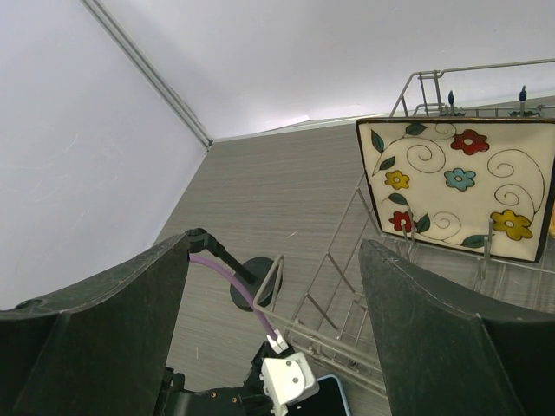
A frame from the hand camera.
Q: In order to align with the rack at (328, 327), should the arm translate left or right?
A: right
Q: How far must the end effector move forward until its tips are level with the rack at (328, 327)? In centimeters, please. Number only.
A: 12.3
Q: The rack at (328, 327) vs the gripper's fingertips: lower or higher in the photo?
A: Lower.
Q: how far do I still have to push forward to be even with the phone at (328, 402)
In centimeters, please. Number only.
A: 0.9
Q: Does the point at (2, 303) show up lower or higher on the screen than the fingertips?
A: Lower.
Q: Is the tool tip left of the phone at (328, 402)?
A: Yes.
